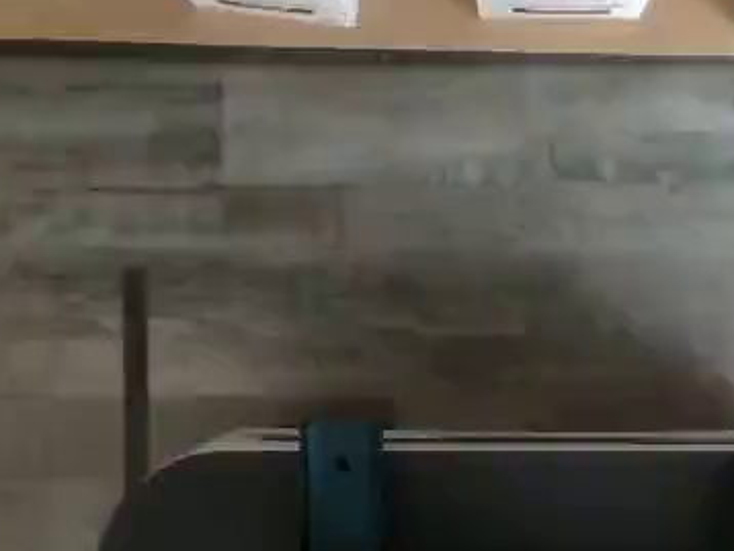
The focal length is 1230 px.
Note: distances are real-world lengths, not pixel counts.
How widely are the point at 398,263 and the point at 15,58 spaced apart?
1.191 feet

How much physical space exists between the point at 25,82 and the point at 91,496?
0.35 m

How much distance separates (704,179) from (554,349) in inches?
7.31

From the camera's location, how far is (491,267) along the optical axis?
1.01m

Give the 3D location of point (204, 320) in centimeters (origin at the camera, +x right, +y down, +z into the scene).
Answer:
(-13.4, 3.7, 103.9)

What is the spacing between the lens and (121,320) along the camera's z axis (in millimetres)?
1047

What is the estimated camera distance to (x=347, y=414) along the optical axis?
102.4 centimetres

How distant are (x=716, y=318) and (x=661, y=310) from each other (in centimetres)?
4.5

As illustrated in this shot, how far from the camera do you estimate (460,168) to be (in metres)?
1.02

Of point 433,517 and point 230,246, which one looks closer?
point 433,517

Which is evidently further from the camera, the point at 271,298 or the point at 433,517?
the point at 271,298

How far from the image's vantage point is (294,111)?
3.391 ft

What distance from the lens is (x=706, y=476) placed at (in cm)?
66.1

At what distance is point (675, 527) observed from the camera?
0.66 metres

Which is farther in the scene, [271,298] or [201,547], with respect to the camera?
[271,298]

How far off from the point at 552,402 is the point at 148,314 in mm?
342

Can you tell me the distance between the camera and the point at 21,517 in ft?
3.47

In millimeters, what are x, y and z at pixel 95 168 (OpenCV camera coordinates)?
(-224, -89, 1053)

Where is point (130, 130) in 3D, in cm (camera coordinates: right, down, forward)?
(-19.6, -12.1, 105.0)

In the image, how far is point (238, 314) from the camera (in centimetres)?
103.6

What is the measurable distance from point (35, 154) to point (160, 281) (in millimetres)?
149
